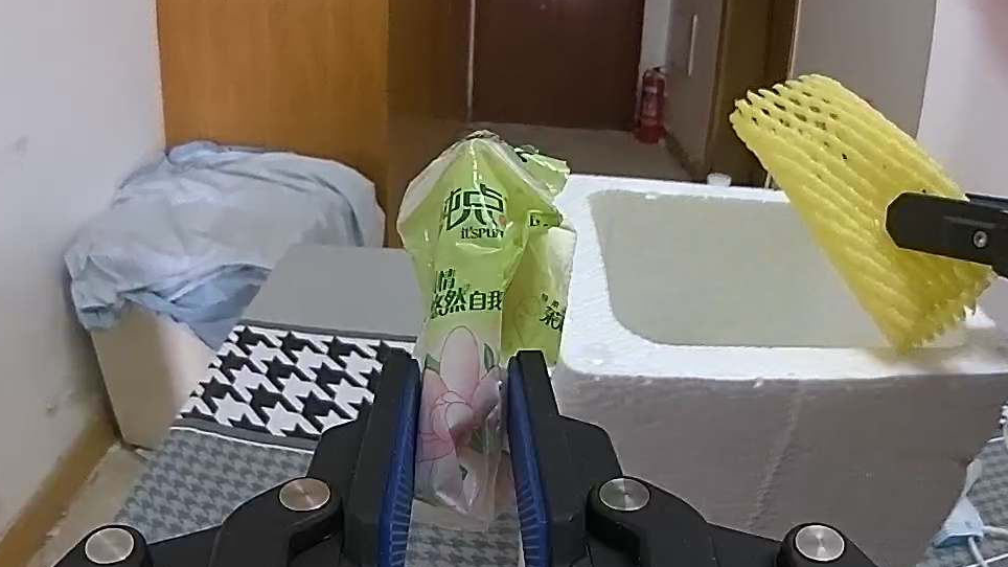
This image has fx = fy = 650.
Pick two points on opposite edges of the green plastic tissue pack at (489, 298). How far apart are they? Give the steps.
Physical size ≈ 7.6 cm
Endpoints: (479, 132), (503, 509)
Size in the image = sqrt((503 - 479)^2 + (509 - 132)^2) = 378 px
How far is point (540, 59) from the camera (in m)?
3.902
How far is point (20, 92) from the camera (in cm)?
95.8
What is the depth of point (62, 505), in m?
1.054
